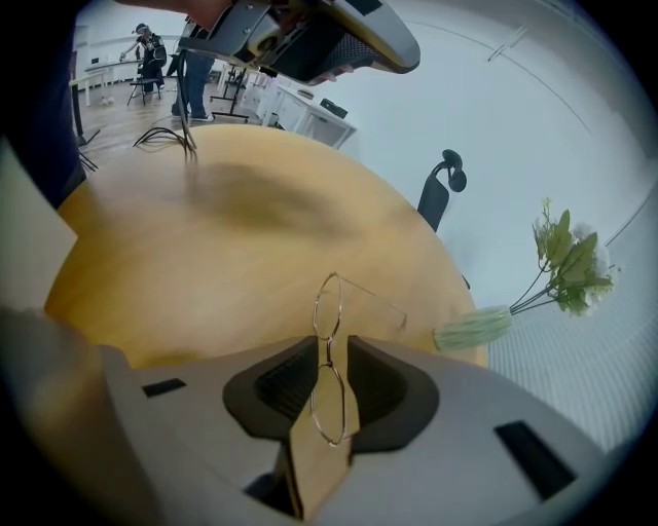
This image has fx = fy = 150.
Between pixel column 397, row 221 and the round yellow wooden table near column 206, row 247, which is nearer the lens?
The round yellow wooden table near column 206, row 247

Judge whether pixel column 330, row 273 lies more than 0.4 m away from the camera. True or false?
False

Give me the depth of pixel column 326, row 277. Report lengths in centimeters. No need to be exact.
~18 cm

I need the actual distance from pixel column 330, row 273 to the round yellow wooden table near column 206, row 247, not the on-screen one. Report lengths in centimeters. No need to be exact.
~13 cm

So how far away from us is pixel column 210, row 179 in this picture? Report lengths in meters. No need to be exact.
~0.15 m

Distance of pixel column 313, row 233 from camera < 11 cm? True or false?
False

